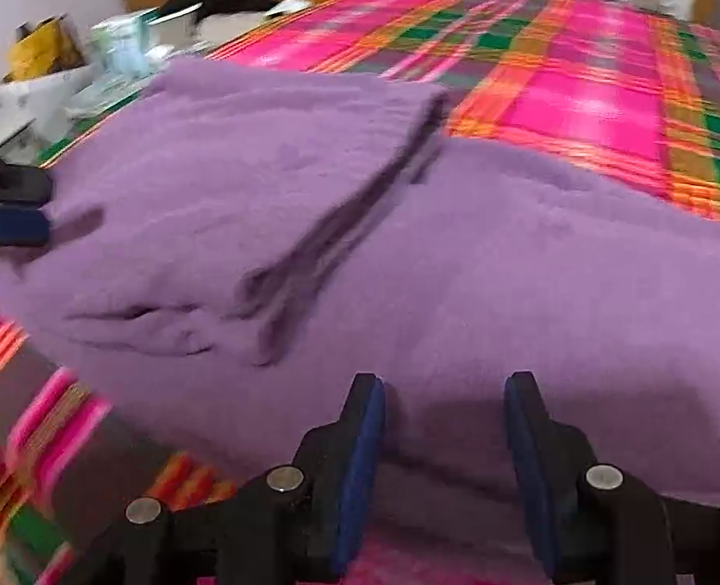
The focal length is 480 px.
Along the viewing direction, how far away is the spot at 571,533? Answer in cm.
6.4 cm from the camera.

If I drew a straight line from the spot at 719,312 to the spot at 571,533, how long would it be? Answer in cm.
They're about 10.9 cm apart.

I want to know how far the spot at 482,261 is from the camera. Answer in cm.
I'd say 15.9 cm.

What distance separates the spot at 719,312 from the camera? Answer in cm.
Maybe 12.5 cm.

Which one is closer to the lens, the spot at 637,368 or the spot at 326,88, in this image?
The spot at 637,368 is in front.

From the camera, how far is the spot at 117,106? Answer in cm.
38.3 cm from the camera.

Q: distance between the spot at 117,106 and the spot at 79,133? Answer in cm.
Roughly 5.2 cm in a straight line.

